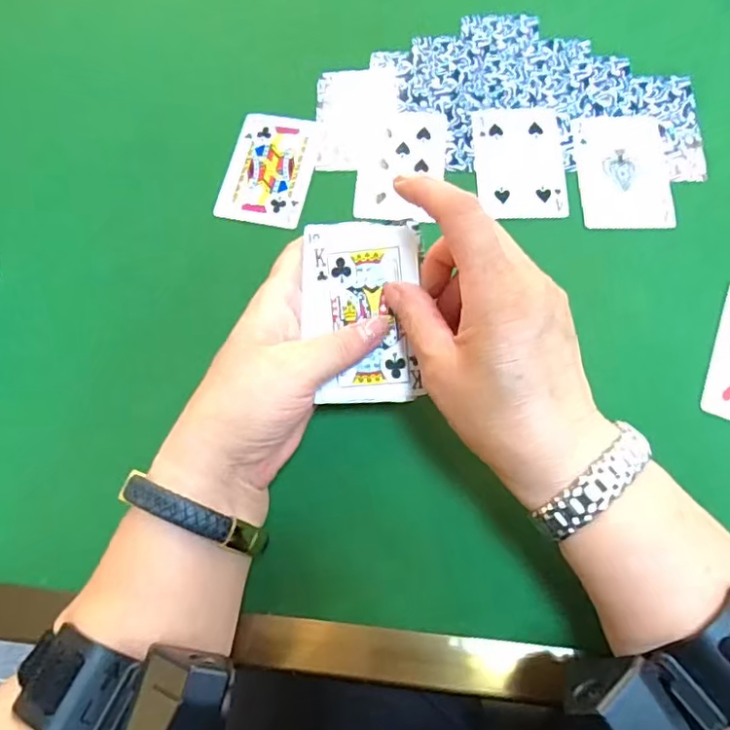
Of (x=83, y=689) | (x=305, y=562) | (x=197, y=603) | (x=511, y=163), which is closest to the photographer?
(x=83, y=689)

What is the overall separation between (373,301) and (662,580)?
0.18 m

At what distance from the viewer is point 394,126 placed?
419mm

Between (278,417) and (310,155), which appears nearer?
(278,417)

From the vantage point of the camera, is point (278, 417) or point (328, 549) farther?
point (328, 549)

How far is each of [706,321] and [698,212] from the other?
7.9cm

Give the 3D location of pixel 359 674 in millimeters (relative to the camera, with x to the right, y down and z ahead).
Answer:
(-3, 157, 306)

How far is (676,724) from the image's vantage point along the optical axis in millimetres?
227

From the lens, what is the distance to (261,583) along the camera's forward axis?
32.3 centimetres

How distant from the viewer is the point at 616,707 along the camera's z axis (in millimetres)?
220

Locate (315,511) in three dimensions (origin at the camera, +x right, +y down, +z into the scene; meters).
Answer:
(-0.027, 0.080, 0.331)

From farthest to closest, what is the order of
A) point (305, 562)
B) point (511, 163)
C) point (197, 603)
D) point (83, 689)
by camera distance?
point (511, 163)
point (305, 562)
point (197, 603)
point (83, 689)

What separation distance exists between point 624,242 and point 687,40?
0.632 ft

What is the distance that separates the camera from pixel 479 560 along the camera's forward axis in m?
0.32

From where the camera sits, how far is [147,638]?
0.830ft

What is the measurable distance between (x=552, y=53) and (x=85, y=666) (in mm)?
467

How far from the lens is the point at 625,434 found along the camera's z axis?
10.86 inches

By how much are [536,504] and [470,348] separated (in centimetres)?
7.4

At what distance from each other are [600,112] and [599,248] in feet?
0.34

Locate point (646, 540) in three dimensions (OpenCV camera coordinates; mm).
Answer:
(117, 73, 251)

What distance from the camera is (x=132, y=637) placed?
0.824ft

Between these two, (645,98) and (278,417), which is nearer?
(278,417)

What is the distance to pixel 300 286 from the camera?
323 mm
